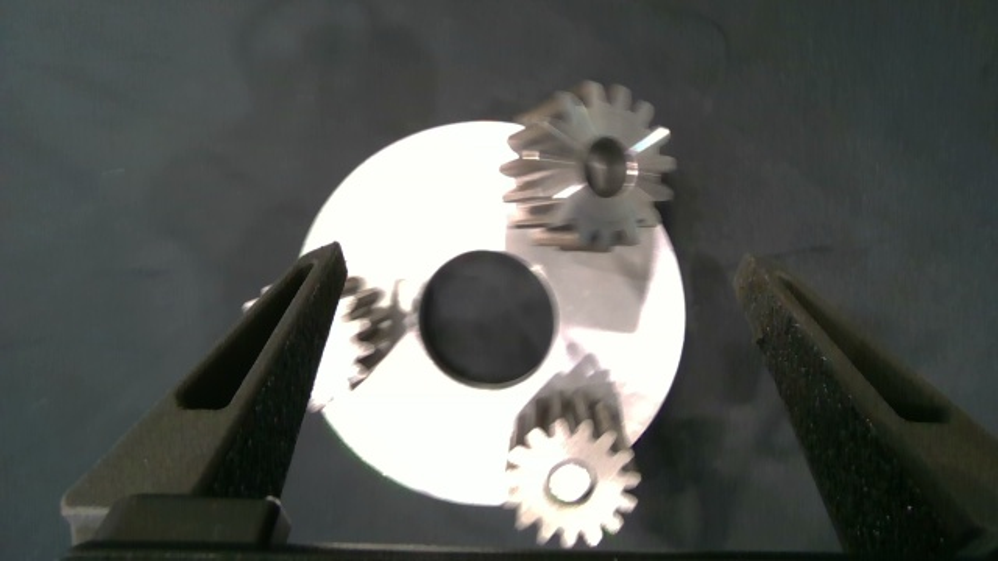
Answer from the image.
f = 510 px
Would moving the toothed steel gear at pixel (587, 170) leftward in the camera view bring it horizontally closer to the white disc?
yes
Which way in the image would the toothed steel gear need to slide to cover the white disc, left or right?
left
